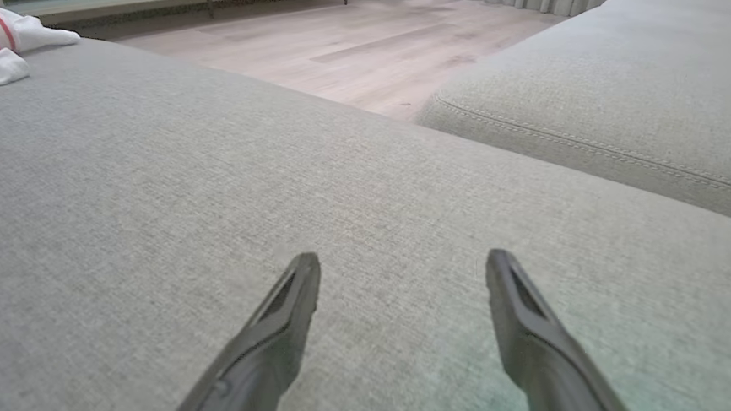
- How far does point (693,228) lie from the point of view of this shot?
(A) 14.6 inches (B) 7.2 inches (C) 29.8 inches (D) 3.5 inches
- (B)
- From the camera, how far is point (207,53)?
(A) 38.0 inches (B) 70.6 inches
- (B)
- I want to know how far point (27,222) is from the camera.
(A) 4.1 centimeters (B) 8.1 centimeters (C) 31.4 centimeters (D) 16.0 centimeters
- (D)
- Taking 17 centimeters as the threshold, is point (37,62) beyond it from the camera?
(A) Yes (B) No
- (A)
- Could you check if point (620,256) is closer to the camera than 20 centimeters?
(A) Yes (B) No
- (A)
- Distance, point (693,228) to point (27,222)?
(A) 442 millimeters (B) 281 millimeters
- (B)
